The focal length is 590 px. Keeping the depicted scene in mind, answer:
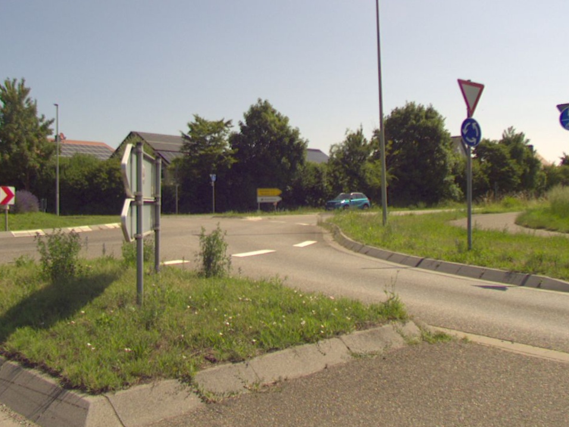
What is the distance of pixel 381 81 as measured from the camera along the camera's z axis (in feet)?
67.5

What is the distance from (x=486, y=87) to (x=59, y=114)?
114 feet

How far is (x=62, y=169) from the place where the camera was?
154ft

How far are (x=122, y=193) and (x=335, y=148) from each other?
69.7ft

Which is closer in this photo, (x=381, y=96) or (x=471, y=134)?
(x=471, y=134)

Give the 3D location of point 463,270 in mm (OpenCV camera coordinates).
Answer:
(3086, 948, 10742)

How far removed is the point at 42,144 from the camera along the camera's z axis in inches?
1837

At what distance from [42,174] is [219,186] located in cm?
1464

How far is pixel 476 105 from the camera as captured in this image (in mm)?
12485

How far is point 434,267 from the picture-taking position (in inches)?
448

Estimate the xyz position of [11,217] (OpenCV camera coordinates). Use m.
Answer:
(-9.48, 0.15, 20.01)

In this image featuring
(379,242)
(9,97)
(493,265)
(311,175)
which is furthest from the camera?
(311,175)

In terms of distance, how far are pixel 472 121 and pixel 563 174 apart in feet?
256

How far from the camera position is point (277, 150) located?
48.9 m

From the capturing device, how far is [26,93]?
146 feet

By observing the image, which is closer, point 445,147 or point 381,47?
point 381,47

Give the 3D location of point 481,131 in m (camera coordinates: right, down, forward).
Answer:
(4.07, -1.69, 12.64)

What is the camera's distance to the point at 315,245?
15.4 m

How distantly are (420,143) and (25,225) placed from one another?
48.6 metres

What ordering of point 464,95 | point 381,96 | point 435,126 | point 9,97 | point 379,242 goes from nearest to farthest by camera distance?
1. point 464,95
2. point 379,242
3. point 381,96
4. point 9,97
5. point 435,126

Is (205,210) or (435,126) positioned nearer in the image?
(205,210)

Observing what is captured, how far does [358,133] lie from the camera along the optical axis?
189 ft

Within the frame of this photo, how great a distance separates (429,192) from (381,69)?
46.1 meters
